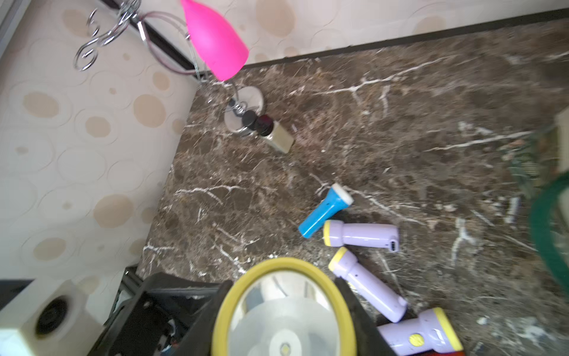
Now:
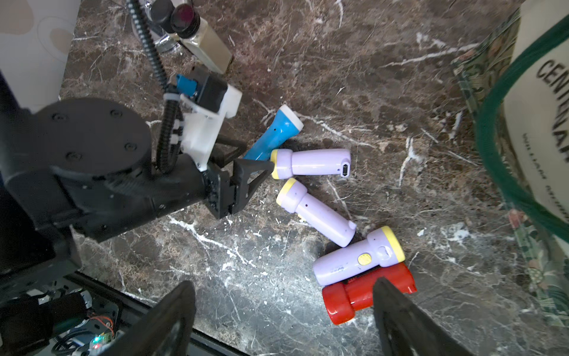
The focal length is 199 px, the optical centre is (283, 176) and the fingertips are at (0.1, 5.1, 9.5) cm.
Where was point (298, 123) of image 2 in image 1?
[348, 199]
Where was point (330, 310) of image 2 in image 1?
out of view
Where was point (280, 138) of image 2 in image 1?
[332, 211]
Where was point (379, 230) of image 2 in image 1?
[431, 311]
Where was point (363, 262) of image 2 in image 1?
[415, 343]
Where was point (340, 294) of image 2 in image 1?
out of view
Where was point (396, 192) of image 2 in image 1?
[449, 272]
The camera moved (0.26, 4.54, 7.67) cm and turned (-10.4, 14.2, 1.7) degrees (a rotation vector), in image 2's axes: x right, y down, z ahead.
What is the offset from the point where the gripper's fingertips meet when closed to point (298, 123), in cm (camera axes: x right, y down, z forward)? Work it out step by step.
Match in image 1: (348, 199)
Lens distortion: small, but non-square pixels can throw off triangulation
Estimated depth ≈ 30.5 cm
Right of the camera ≈ 2.3 cm
Down from the camera ≈ -7.6 cm
From the fingertips = (right, down, depth) - fingertips = (2.3, -7.6, 30.5) - (0.1, 5.1, 9.5) = (2.2, -12.7, 21.0) cm
Between the fingers? no
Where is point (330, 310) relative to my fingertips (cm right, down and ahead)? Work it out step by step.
Match in image 1: out of view, so can't triangulate
Estimated depth ≈ 26.7 cm
Right of the camera ≈ 6.4 cm
Down from the camera ≈ 16.7 cm
From the fingertips = (right, down, depth) - fingertips = (6.4, 16.7, 26.7) - (0.1, 5.1, 9.5) = (6.3, 11.6, 17.2) cm
Between the fingers? no
